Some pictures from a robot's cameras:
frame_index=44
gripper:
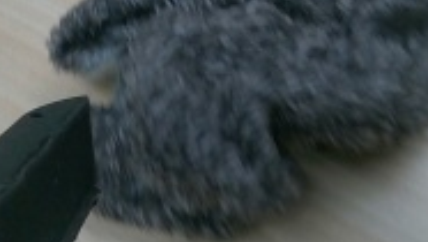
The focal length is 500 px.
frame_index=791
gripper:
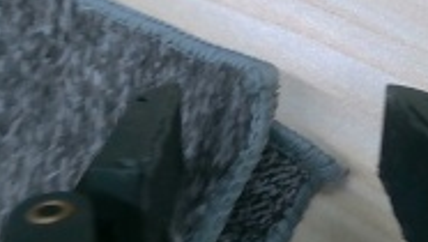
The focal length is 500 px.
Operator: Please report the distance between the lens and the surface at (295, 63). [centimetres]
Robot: roughly 13.5 centimeters
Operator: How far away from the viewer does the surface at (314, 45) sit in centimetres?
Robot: roughly 13.5 centimeters
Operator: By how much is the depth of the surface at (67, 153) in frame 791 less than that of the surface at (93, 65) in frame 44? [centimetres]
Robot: 7.8 centimeters
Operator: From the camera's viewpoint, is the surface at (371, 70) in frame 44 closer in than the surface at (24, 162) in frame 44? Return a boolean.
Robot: false
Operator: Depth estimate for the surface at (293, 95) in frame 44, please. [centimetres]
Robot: roughly 14.5 centimeters
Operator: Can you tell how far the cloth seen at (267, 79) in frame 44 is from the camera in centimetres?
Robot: roughly 14.8 centimeters
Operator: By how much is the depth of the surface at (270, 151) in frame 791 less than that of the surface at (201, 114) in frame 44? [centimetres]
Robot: 3.0 centimeters
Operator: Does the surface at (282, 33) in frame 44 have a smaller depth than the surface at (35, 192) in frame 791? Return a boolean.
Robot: false
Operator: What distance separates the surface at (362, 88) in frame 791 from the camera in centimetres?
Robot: roughly 13.0 centimeters
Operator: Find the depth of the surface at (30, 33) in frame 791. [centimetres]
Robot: roughly 13.4 centimeters
